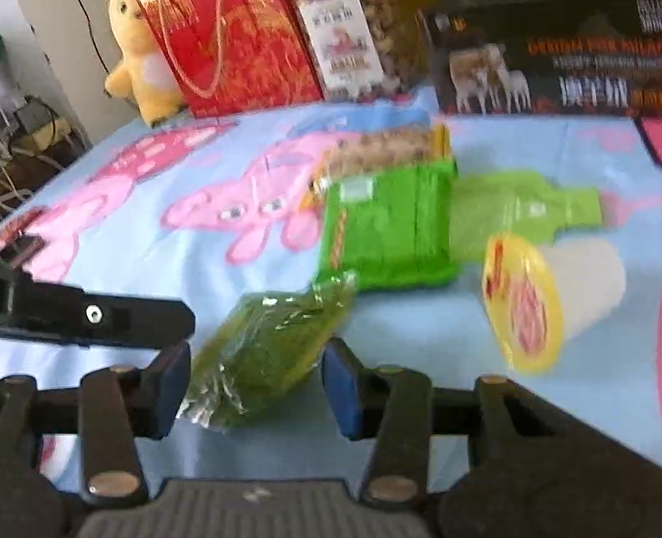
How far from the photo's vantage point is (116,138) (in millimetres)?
667

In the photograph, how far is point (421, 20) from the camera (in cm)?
30.6

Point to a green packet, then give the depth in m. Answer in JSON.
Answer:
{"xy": [392, 229], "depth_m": 0.210}

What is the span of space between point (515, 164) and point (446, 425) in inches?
8.27

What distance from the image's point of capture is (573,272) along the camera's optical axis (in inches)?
5.88

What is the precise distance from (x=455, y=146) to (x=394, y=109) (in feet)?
0.341

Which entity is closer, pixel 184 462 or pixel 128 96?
pixel 184 462

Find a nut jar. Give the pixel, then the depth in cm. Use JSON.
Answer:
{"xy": [354, 19], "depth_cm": 38.5}

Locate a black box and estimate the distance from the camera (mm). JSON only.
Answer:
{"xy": [564, 52], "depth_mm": 262}

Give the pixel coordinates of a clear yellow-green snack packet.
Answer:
[272,349]

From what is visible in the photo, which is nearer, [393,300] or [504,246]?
[504,246]

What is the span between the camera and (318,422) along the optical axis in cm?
17.0

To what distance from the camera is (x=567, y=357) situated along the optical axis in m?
0.155

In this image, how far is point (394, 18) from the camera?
0.399m

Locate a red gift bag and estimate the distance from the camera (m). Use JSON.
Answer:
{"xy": [234, 26], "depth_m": 0.453}

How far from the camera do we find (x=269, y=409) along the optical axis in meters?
0.179

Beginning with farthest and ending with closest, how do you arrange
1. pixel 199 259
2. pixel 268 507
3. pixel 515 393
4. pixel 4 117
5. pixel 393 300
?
pixel 4 117, pixel 199 259, pixel 393 300, pixel 515 393, pixel 268 507

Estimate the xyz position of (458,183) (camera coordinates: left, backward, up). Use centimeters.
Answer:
(-7.1, -25.0, 4.5)

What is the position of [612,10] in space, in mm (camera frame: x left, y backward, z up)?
(-184, -224, 153)

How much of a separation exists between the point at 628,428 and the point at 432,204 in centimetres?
12.9

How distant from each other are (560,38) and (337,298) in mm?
234

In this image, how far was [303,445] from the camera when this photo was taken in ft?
0.539

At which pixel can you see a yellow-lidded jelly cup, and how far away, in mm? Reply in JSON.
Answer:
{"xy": [538, 306], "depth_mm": 139}
